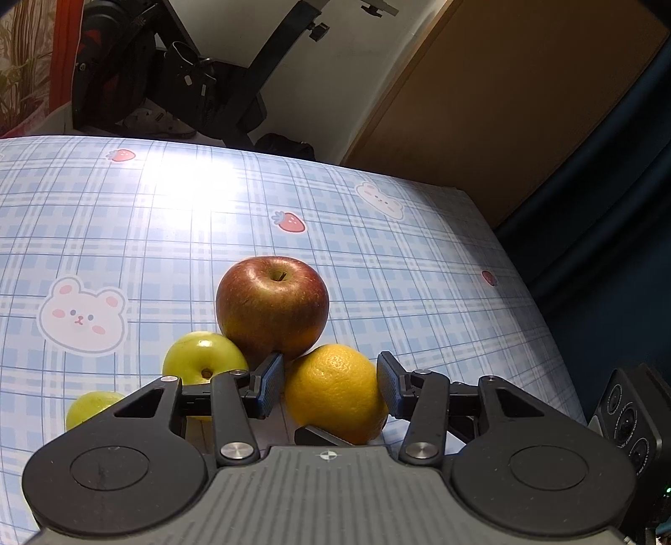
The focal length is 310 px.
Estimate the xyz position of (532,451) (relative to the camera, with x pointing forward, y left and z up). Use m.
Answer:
(0.051, -0.045, -0.037)

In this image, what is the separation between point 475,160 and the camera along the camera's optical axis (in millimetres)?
462

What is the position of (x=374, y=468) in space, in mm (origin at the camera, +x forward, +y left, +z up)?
(53, -9, -36)

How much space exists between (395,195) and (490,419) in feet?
1.165

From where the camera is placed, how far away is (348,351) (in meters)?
0.165

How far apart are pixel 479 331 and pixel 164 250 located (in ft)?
1.020

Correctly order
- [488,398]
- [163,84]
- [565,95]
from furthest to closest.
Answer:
[163,84] → [565,95] → [488,398]

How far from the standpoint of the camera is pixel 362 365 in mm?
155

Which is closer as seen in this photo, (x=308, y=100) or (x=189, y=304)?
(x=189, y=304)

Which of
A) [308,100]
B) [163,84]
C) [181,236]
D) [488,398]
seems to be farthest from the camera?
[308,100]

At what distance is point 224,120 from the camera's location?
0.769 meters

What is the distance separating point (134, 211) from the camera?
212mm

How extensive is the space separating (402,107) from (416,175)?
13.0 cm

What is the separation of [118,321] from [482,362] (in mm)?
318

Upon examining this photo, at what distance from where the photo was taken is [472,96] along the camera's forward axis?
379 mm

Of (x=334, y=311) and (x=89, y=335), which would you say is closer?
(x=89, y=335)

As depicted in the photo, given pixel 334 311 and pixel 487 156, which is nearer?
pixel 334 311

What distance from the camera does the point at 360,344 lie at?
237 millimetres

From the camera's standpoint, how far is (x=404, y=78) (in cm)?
38.4

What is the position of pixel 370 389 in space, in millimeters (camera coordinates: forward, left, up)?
(147, -20, -52)

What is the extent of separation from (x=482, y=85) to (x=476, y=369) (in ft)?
1.314

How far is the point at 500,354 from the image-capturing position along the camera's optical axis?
305 millimetres

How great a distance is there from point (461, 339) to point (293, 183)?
233 millimetres
